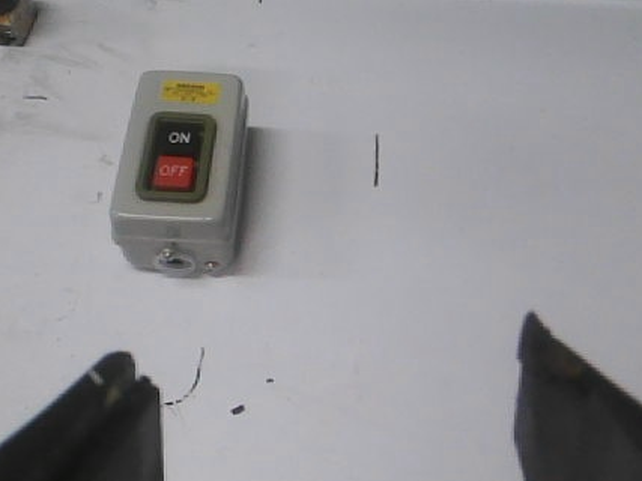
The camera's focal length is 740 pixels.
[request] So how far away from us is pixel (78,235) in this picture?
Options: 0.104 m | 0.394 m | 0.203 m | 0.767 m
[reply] 0.394 m
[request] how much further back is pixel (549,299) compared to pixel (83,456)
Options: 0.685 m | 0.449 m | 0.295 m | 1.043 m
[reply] 0.295 m
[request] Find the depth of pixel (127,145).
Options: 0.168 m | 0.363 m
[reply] 0.363 m
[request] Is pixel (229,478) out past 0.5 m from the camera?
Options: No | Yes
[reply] No
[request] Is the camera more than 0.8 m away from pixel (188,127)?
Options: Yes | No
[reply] No
